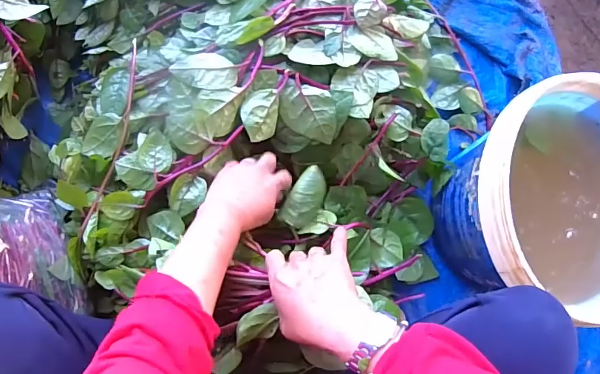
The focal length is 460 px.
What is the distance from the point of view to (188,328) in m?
0.345

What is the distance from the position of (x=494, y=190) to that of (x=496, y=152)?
0.136ft

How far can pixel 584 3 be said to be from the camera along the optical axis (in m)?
0.830

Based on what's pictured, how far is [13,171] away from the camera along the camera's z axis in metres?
0.698

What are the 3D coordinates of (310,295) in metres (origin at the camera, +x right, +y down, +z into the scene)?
(0.009, 0.096, 0.397)

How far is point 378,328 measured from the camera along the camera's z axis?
0.351 metres

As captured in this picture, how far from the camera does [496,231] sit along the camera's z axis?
0.441m

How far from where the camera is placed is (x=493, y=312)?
0.368 metres

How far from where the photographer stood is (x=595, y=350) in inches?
27.47

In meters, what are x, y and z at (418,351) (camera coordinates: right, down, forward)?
(0.090, 0.126, 0.324)

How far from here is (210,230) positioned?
0.442m

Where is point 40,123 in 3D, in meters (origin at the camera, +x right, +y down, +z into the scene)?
(-0.461, -0.114, 0.708)

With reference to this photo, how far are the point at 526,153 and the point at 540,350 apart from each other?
295 mm

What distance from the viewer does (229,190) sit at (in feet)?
1.654
